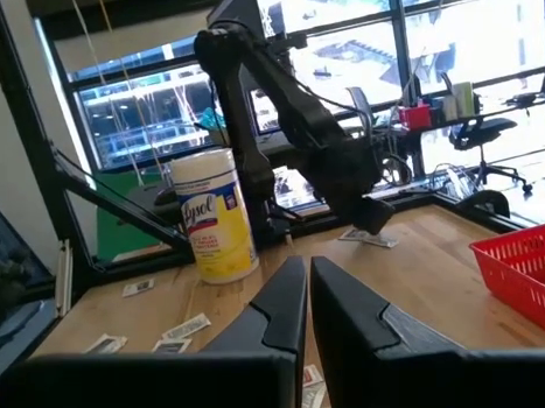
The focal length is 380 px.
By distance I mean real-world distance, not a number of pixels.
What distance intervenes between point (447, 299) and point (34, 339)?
0.601 metres

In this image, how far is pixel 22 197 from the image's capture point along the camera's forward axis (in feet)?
9.500

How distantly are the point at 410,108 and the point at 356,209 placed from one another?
2144 mm

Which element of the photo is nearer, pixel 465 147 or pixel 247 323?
pixel 247 323

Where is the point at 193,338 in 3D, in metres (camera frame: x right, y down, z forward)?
(-0.103, 0.175, 0.489)

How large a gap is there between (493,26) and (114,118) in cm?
346.1

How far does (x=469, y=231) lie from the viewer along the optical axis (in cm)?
61.5

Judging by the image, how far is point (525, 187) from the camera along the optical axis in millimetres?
3216

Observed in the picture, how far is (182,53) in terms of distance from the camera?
317.6 centimetres

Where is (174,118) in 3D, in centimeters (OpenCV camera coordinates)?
(-85.3, -74.5, 331.1)

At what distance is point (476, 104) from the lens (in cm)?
242.5

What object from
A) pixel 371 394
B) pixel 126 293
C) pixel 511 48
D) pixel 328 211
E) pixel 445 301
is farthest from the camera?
pixel 511 48

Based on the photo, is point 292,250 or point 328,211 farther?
point 328,211

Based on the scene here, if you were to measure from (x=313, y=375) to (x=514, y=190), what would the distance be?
3.539 m

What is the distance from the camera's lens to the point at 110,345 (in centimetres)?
51.5

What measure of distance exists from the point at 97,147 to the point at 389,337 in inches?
143.30

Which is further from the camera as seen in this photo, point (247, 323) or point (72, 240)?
point (72, 240)

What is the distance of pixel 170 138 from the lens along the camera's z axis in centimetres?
334.3

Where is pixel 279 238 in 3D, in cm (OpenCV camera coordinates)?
(1.4, 6.9, 76.2)

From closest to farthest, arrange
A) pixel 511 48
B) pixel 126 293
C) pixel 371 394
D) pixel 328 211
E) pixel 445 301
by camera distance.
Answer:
pixel 371 394
pixel 445 301
pixel 126 293
pixel 328 211
pixel 511 48

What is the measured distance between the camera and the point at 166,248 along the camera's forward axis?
2.661ft

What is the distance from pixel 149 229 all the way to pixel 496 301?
0.593 metres

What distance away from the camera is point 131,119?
3286 millimetres
